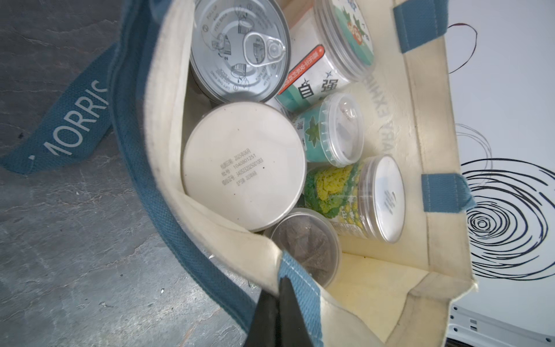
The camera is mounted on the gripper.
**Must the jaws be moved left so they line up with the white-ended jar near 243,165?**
yes

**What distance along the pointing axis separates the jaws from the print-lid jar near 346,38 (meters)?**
0.121 m in the pointing direction.

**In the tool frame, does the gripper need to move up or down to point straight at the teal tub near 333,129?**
To aim directly at the teal tub near 333,129, the end effector must shift, in its own frame, up.

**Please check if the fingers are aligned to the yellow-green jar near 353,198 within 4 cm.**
no

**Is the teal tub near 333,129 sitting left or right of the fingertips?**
Right!

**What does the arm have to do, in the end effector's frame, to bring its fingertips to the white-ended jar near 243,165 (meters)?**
You'd move 0.021 m to the left, 0.036 m up and 0.054 m forward.

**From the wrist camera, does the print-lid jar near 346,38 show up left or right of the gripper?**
right

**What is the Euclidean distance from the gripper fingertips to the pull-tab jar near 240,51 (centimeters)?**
Roughly 14.2 cm.

